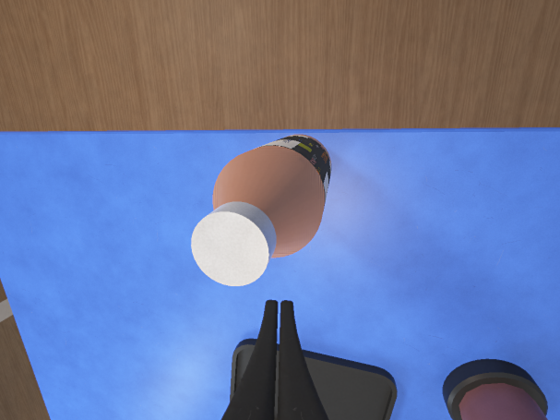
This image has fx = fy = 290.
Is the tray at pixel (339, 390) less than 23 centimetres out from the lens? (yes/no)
No

